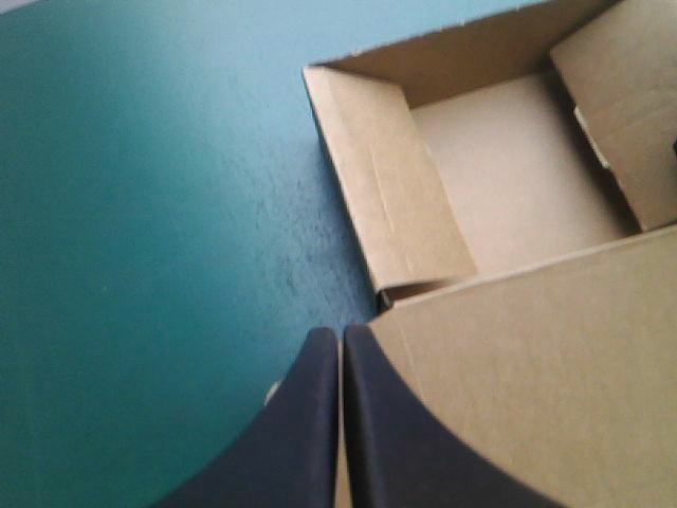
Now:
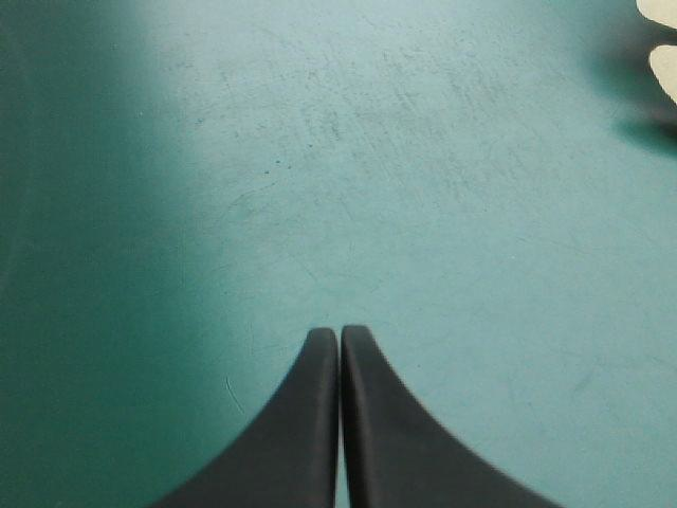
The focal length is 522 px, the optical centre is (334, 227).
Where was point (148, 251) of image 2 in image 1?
[145, 458]
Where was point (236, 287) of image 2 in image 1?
hidden
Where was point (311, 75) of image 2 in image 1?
[261, 210]
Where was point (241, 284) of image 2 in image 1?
hidden
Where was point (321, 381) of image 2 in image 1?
on the gripper
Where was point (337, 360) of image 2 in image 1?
on the gripper
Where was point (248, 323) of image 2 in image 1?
out of view
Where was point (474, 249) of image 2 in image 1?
hidden
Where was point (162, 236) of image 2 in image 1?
[153, 440]
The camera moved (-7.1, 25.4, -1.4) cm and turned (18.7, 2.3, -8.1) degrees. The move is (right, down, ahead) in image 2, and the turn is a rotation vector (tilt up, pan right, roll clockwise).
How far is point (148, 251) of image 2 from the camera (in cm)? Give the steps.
In image 1: (145, 458)
Lens distortion: small
Without the rotation = (145, 458) rotated by (-18.7, -2.3, 8.1) degrees = (21, 671)
Disparity in y = 671 - 251 = 420 px
Pixels from centre = 671 - 227 = 444 px
Depth = (focal length * move down - pixels from centre * move ahead) / disparity = (522 * 25.4 - 444 * (-1.4)) / 420 = (13258.8 - (-621.6)) / 420 = 13880.4 / 420 = 33.0 cm
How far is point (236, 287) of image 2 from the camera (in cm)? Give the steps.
In image 1: hidden, so can't triangulate
Estimated depth ~ 32.0 cm
